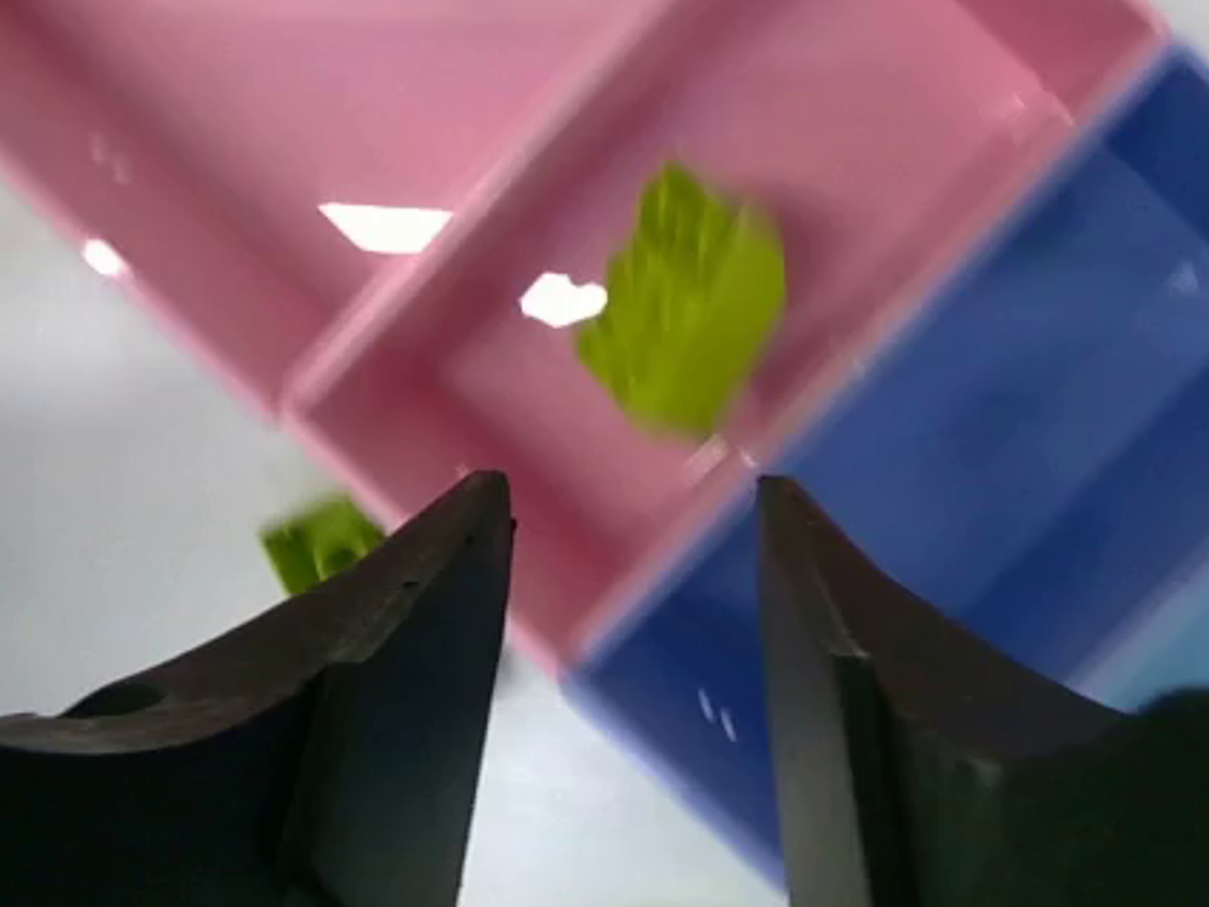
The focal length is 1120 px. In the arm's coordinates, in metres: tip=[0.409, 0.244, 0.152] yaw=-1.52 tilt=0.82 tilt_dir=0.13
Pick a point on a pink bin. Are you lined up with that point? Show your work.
Pink bin: pixel (340, 152)
Going straight down, the gripper lands at: (695, 406)
Error right in the picture ≈ -0.088 m
Error up in the picture ≈ 0.063 m
Picture right, in the arm's axes = (cos(yaw), sin(yaw)) = (cos(-1.52), sin(-1.52)) = (0.051, -0.999)
Picture up, in the arm's axes = (-sin(yaw), cos(yaw)) = (0.999, 0.051)
Move = error right × picture right + error up × picture up = -0.088 × (0.051, -0.999) + 0.063 × (0.999, 0.051) = (0.058, 0.091) m
Target = tip + move = (0.409, 0.244) + (0.058, 0.091) = (0.467, 0.335) m
Distance to move = √(0.058² + 0.091²) = 0.108 m
Lined up (within 0.02 m)? 0.108 ≥ 0.02, so no
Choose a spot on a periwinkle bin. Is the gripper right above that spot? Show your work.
Periwinkle bin: pixel (1181, 320)
Going straight down, the gripper lands at: (695, 406)
Error right in the picture ≈ 0.118 m
Error up in the picture ≈ 0.022 m
Picture right, in the arm's axes = (cos(yaw), sin(yaw)) = (cos(-1.52), sin(-1.52)) = (0.051, -0.999)
Picture up, in the arm's axes = (-sin(yaw), cos(yaw)) = (0.999, 0.051)
Move = error right × picture right + error up × picture up = 0.118 × (0.051, -0.999) + 0.022 × (0.999, 0.051) = (0.028, -0.117) m
Target = tip + move = (0.409, 0.244) + (0.028, -0.117) = (0.437, 0.127) m
Distance to move = √(0.028² + (-0.117)²) = 0.120 m
Lined up (within 0.02 m)? 0.120 ≥ 0.02, so no
